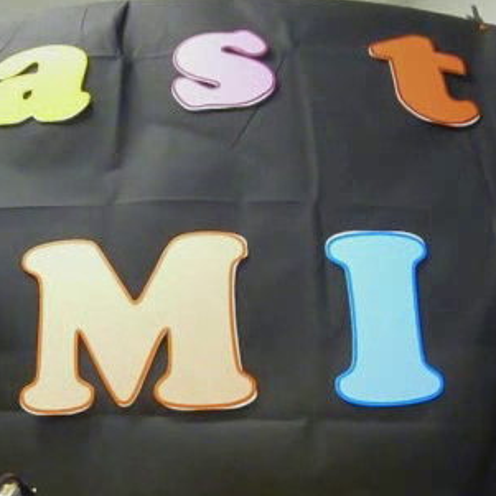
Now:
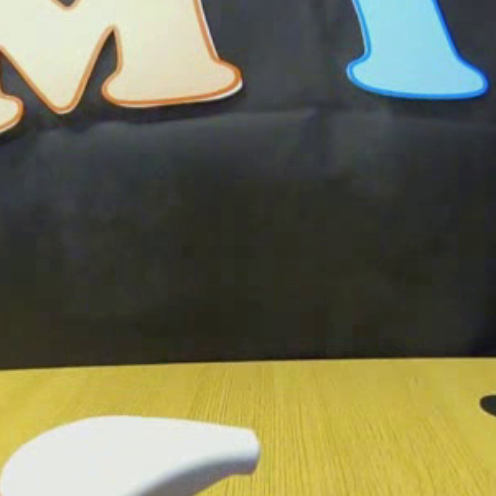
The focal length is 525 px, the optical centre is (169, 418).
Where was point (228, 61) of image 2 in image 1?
[249, 373]
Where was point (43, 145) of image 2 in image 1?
[106, 429]
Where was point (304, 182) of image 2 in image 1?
[292, 474]
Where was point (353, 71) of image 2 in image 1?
[340, 383]
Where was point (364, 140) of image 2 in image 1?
[340, 445]
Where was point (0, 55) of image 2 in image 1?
[80, 338]
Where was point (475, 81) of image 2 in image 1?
[433, 383]
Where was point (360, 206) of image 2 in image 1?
[330, 492]
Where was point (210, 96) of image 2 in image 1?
[232, 405]
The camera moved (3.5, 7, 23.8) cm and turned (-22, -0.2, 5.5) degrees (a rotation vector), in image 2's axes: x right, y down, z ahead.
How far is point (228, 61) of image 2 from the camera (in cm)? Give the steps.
Same point in image 1: (249, 373)
Lens distortion: too large to triangulate
Depth by eye ≈ 43.9 cm
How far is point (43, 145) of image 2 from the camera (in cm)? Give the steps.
Same point in image 1: (106, 429)
Lens distortion: too large to triangulate
Depth by eye ≈ 49.5 cm
